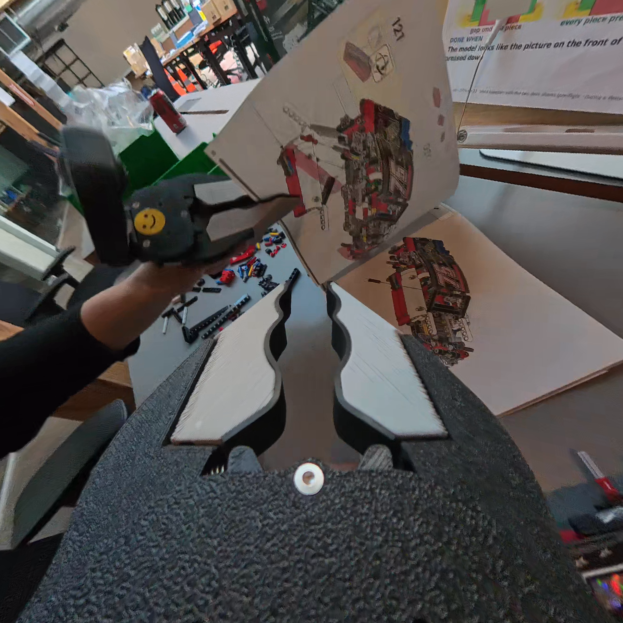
point [501, 105] distance from lens (inches) = 10.2
farther target (the booklet at [522, 330], point [615, 521]) = booklet at [522, 330]
camera range to point [460, 206] (inches) = 12.8
closer: the red can at [167, 111] or the lifted page at [354, 152] = lifted page
point [217, 68] depth estimate (inches) = 148.2
deeper object, point [327, 152] vs point [34, 434] = point [34, 434]
